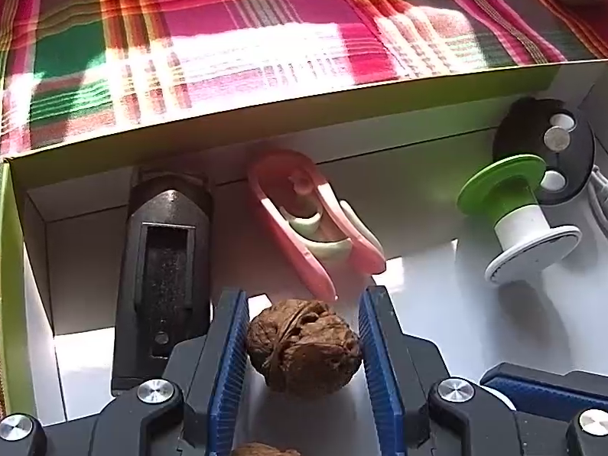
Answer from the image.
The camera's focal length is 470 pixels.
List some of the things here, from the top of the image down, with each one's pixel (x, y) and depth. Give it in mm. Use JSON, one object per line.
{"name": "black round disc", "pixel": [554, 131], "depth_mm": 157}
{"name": "green and white knob", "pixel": [502, 192], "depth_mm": 142}
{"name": "pink plastic clip", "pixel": [299, 206], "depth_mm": 141}

